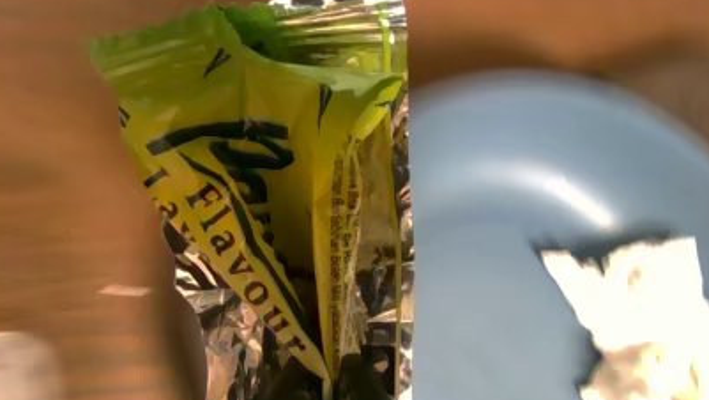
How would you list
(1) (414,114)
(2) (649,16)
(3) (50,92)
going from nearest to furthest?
1. (1) (414,114)
2. (3) (50,92)
3. (2) (649,16)

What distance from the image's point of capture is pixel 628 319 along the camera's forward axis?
8.98 inches

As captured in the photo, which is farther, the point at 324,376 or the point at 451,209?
the point at 451,209

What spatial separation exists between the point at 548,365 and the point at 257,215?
0.630 feet

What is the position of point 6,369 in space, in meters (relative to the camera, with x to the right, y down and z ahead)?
(-0.128, 0.062, 0.204)

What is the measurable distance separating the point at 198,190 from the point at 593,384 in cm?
20.7

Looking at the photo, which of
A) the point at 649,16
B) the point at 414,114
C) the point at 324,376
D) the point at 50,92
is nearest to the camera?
the point at 324,376

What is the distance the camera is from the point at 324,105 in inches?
3.35

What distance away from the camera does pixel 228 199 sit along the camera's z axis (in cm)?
9.0

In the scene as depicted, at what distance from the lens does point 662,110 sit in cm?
27.0

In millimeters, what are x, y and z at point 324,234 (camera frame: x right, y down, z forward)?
(-5, 5, 84)

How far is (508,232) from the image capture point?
247 mm

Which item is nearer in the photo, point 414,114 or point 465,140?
point 414,114

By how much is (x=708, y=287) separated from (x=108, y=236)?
0.235 metres

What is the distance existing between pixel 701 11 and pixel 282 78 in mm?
276

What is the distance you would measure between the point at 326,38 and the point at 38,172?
168 millimetres

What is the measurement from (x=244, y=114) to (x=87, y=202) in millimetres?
155

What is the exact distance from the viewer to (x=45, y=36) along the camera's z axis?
8.77 inches

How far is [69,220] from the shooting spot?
0.712 feet

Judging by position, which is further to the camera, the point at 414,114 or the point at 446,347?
the point at 446,347

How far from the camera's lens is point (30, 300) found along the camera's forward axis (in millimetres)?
211

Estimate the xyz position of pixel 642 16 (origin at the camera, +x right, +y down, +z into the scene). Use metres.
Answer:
(0.137, -0.088, 0.278)

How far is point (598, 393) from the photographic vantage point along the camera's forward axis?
0.235 meters
